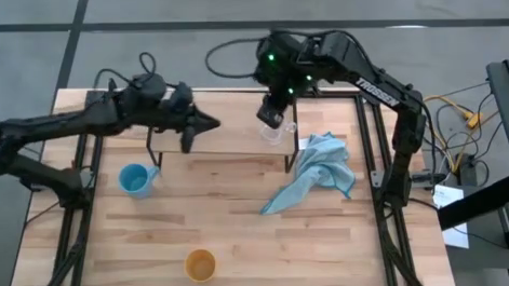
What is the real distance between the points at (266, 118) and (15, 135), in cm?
48.9
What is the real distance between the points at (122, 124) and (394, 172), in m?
0.66
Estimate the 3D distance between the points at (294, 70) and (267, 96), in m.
0.10
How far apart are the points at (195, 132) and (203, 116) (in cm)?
9.4
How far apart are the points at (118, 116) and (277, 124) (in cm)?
33.3
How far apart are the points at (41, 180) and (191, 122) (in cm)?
39.4
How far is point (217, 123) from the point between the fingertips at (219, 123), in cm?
1.1
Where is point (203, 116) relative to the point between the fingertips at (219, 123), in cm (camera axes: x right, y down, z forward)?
-3.8, -1.7, -1.6
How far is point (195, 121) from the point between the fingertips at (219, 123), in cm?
7.9
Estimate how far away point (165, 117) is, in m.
0.77
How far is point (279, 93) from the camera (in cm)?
74.1
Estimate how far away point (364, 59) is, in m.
0.62
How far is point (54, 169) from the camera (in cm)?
86.6
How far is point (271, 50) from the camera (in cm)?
64.5
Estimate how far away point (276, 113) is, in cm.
72.3
